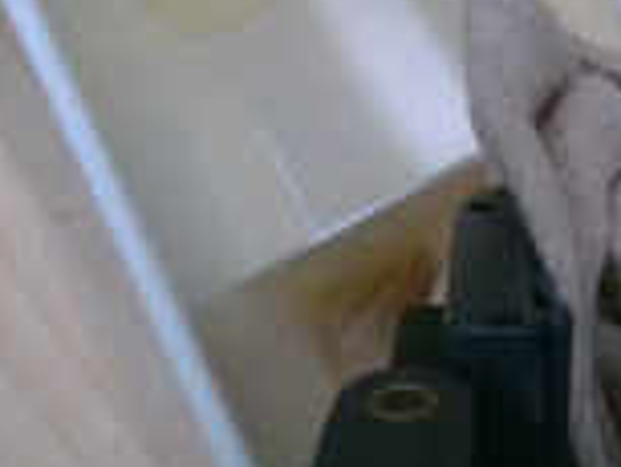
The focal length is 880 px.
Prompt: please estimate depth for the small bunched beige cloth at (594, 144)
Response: 9.1cm

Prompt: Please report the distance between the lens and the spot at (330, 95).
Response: 16.9cm

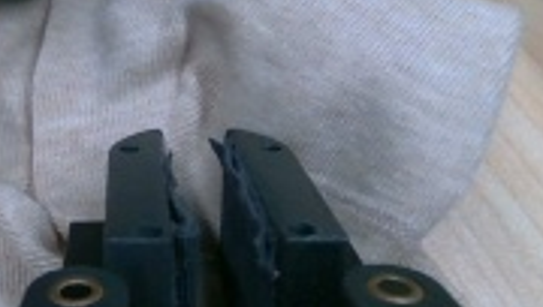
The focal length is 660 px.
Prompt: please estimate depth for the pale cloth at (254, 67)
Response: 9.7cm

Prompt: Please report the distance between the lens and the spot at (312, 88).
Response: 9.5cm

